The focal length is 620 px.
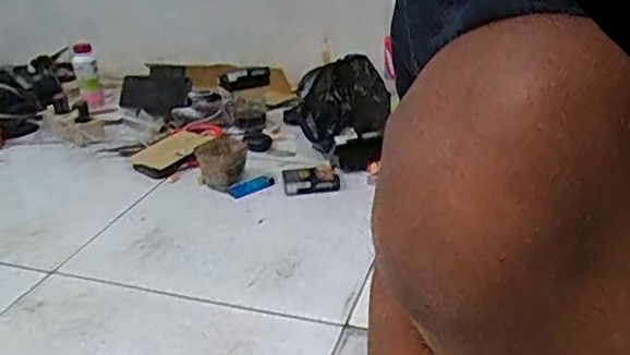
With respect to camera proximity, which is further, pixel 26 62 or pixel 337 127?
pixel 26 62

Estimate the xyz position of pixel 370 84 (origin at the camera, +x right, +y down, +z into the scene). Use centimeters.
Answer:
(10.1, -17.1, 114.1)

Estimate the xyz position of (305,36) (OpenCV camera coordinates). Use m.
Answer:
(-0.022, -0.339, 1.490)

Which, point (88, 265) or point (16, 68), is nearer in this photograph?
point (88, 265)

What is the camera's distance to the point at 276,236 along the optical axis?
0.880m

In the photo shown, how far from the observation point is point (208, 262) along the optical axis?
2.714 feet

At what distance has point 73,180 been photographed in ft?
3.483

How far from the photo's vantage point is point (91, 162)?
1146 mm

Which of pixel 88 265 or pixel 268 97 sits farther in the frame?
pixel 268 97

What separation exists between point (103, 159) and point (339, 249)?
0.559 metres

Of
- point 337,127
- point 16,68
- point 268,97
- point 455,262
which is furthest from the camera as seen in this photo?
point 16,68

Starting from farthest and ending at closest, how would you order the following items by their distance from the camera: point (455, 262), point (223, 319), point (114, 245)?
point (114, 245) → point (223, 319) → point (455, 262)

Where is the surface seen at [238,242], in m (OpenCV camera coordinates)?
(-0.109, 0.092, 0.881)

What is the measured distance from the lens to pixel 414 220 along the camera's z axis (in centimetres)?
22.4

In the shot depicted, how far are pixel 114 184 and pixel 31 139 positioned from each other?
13.03 inches

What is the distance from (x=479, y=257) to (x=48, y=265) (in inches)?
29.63

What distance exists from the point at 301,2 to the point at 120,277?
89.6cm

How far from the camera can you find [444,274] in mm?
220

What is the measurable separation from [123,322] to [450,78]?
1.963ft

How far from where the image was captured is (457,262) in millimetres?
217

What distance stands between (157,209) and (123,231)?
0.084 m

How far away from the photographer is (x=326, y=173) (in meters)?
1.022

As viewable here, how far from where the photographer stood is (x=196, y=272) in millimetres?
809
